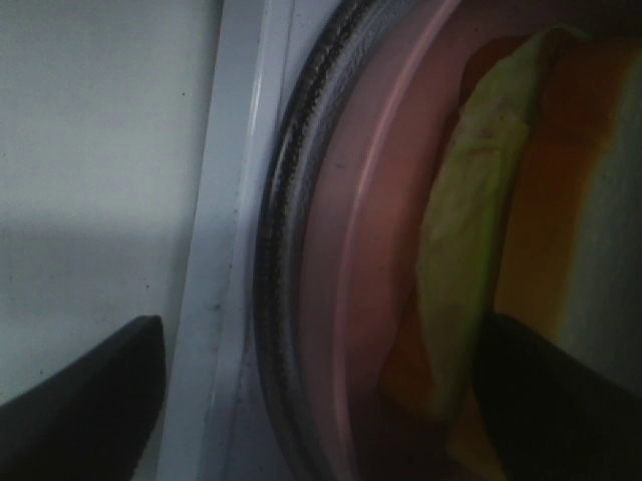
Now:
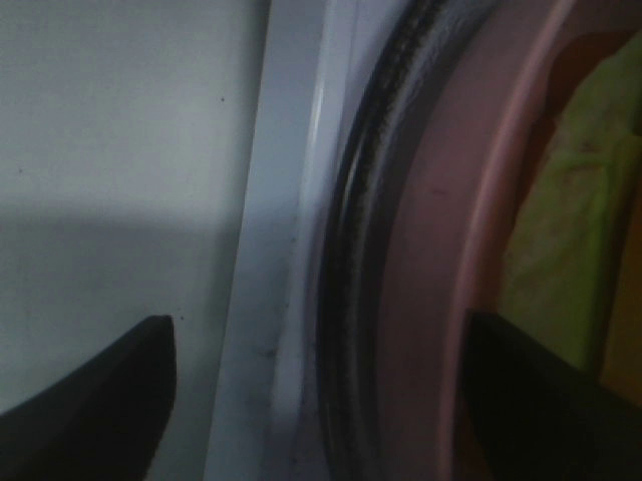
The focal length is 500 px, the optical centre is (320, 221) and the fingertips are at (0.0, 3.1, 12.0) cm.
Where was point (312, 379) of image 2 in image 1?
[251, 332]
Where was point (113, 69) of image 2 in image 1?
[86, 66]
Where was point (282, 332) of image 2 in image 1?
[226, 288]
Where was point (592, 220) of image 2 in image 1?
[488, 196]
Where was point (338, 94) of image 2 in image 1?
[273, 88]
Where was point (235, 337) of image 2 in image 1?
[189, 297]
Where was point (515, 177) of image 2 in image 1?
[428, 160]
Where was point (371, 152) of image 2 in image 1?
[301, 137]
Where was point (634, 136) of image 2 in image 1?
[524, 125]
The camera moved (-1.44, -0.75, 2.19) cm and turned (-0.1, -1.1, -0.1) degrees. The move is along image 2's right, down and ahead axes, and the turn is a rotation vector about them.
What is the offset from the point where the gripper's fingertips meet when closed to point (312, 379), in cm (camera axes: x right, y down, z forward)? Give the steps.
Match in image 1: (251, 332)
Lens distortion: small
Without the rotation = (251, 332) rotated by (0.1, 1.1, 0.1) degrees = (261, 331)
Parallax in x = 261 − 312 = -51 px
Pixels from centre = 261 − 320 = -59 px
Depth = (focal length × move right − pixels from centre × move ahead) ÷ parallax = (500 × (-1.44) − (-59) × 2.19) ÷ (-51) = (-720 − (-129.21)) ÷ (-51) = -590.79 ÷ (-51) = 11.6 cm
Right of the camera = (x − centre x) × depth ÷ focal length = (312 − 320) × 11.6 ÷ 500 = -0.2 cm
Down from the camera = (y − centre y) × depth ÷ focal length = (379 − 221) × 11.6 ÷ 500 = 3.7 cm
From the fingertips = (right, down, depth) − fingertips = (-0.2, 3.7, 11.6) − (0.0, 3.1, 12.0) = (-0.2, 0.6, -0.4) cm
If I closed now, would that point be between the fingertips? yes
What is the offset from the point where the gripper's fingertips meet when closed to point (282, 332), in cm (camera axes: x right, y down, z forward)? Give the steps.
Match in image 1: (226, 288)
Lens distortion: small
Without the rotation = (226, 288) rotated by (0.1, 1.1, 0.1) degrees = (236, 287)
Parallax in x = 236 − 282 = -46 px
Pixels from centre = 236 − 320 = -84 px
Depth = (focal length × move right − pixels from centre × move ahead) ÷ parallax = (500 × (-1.44) − (-84) × 2.19) ÷ (-46) = (-720 − (-183.96)) ÷ (-46) = -536.04 ÷ (-46) = 11.7 cm
Right of the camera = (x − centre x) × depth ÷ focal length = (282 − 320) × 11.7 ÷ 500 = -0.9 cm
Down from the camera = (y − centre y) × depth ÷ focal length = (332 − 221) × 11.7 ÷ 500 = 2.6 cm
From the fingertips = (right, down, depth) − fingertips = (-0.9, 2.6, 11.7) − (0.0, 3.1, 12.0) = (-0.9, -0.5, -0.3) cm
If I closed now, would that point be between the fingertips? yes
